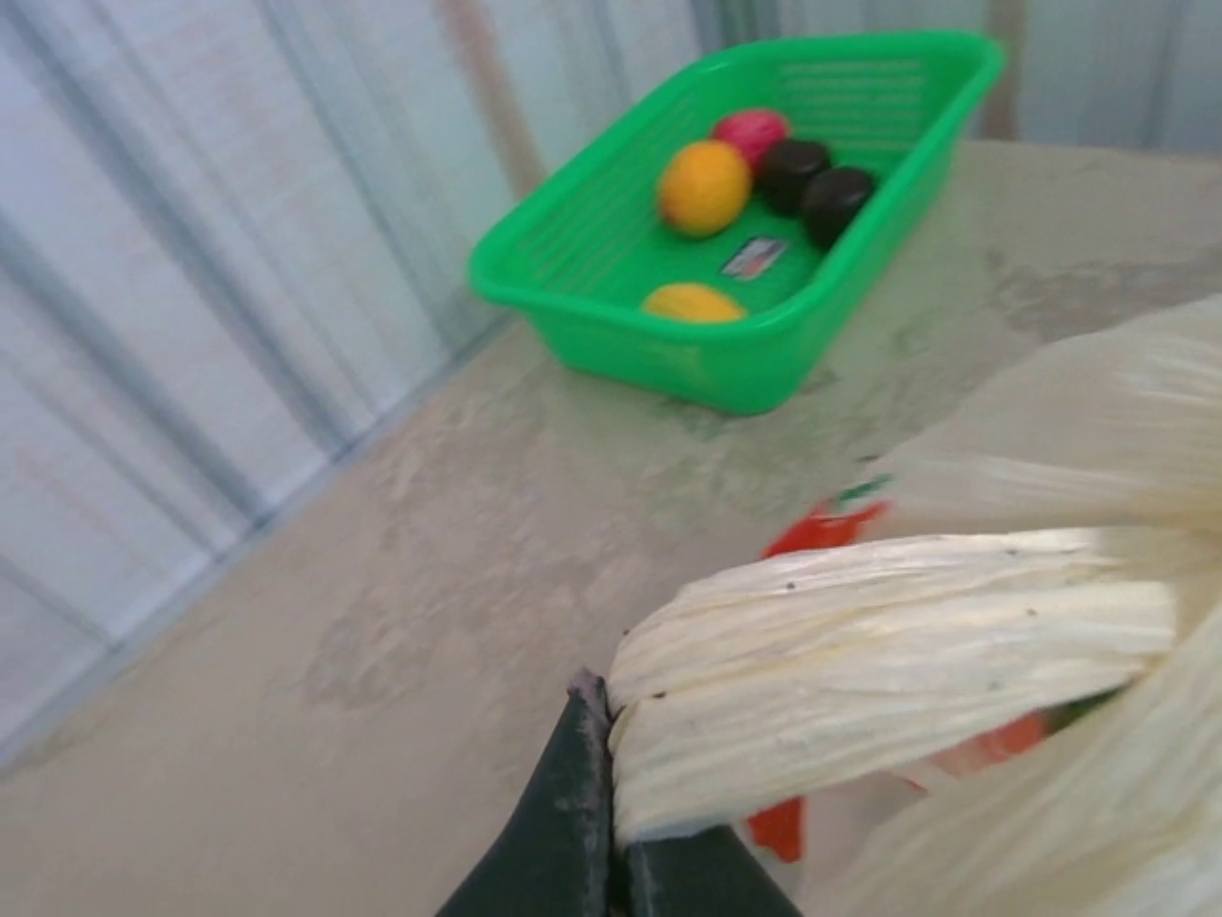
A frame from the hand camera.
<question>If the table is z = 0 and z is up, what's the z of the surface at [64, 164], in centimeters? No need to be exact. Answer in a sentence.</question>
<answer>Its height is 25 cm.</answer>
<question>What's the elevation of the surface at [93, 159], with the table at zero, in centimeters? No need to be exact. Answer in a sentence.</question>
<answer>Its height is 24 cm.</answer>
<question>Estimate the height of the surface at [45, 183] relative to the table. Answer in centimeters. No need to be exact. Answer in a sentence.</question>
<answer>It's 24 cm up.</answer>
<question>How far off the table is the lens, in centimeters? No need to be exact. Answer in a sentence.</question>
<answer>The camera is at 33 cm.</answer>
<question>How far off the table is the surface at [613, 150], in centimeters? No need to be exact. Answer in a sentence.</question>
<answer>It's 9 cm up.</answer>
